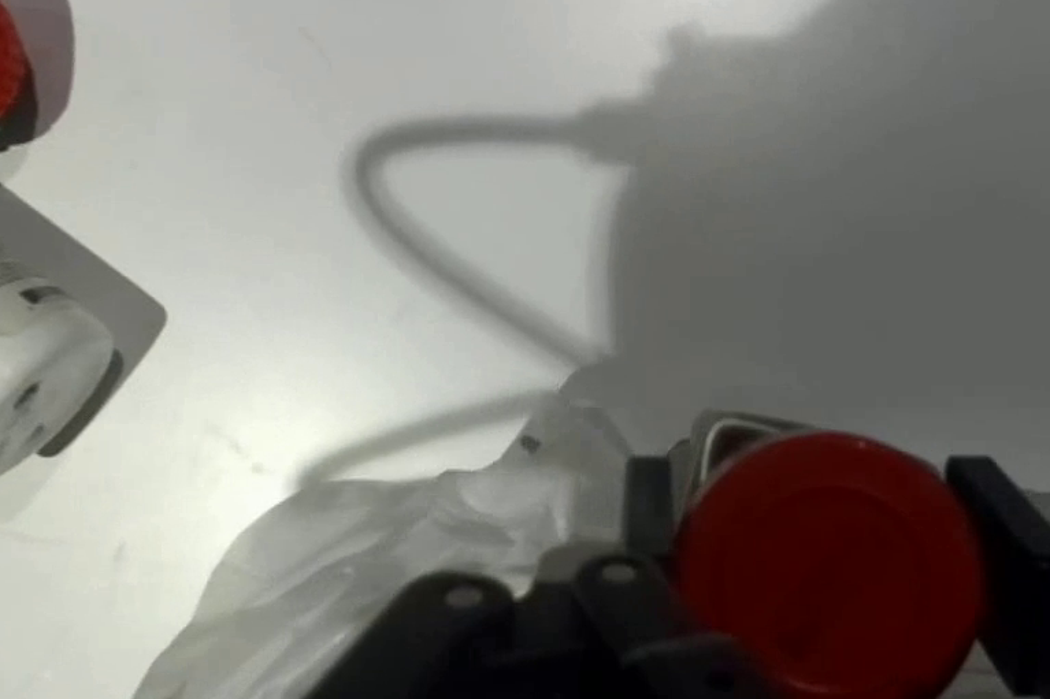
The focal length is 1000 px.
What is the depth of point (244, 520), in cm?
25.5
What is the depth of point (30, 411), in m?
0.220
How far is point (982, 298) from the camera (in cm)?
26.6
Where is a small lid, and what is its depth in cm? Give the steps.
Location: (827, 561)
Endpoints: (730, 465), (955, 674)
Size in the image = sqrt((955 - 730)^2 + (674 - 465)^2) = 307 px
Actual size: about 4.2 cm
Distance = focal length * actual size / size in the image = 1000 * 4.2 / 307 = 13.7 cm
